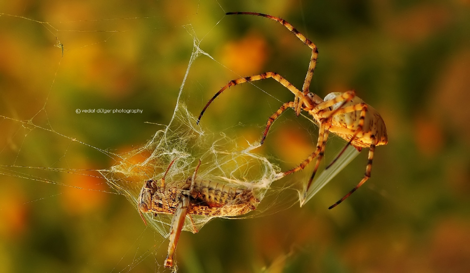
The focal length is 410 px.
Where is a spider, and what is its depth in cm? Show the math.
Pixel: (323, 113)
Opposite edges: (227, 14), (372, 154)
Apparent size = √((372 − 227)² + (154 − 14)²) = 202 px
Actual size ≈ 4.6 cm
Depth = focal length × actual size ÷ apparent size = 410 × 4.6 ÷ 202 = 9.3 cm
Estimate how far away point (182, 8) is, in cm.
10.6
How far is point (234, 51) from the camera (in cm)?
11.0
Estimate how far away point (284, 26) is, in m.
0.11
